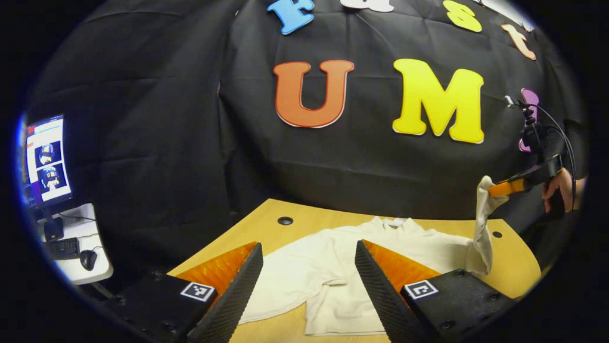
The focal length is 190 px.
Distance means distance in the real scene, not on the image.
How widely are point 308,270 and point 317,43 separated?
32.84 inches

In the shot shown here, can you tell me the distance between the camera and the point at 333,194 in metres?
0.70

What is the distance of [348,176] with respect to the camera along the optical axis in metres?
0.65

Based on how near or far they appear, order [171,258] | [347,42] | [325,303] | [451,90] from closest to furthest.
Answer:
[325,303], [451,90], [347,42], [171,258]

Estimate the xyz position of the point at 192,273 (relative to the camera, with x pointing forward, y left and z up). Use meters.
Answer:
(0.084, 0.068, -0.070)

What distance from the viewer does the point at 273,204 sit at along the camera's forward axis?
719 millimetres

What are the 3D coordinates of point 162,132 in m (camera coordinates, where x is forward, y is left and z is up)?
(0.596, 0.571, 0.169)

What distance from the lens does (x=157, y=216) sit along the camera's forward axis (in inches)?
24.76

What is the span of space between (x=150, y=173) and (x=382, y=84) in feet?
3.11

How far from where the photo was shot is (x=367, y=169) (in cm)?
61.5

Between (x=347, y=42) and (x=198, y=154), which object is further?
(x=198, y=154)

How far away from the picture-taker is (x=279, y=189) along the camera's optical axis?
798 mm

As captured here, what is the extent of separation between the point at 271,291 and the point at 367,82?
0.71 meters

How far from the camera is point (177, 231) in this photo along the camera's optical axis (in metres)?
0.70

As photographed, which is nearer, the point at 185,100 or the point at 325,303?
the point at 325,303

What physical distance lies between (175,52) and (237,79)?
348 mm

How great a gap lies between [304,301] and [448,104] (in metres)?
0.71

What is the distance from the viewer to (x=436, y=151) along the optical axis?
507 mm

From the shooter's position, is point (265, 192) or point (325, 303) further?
point (265, 192)

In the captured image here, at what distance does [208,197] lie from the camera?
78.8 cm

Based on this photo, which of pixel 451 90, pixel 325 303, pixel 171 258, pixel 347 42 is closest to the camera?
pixel 325 303

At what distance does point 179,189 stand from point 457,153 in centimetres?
108.1

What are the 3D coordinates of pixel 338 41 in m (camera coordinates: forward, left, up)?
(0.551, -0.122, 0.553)
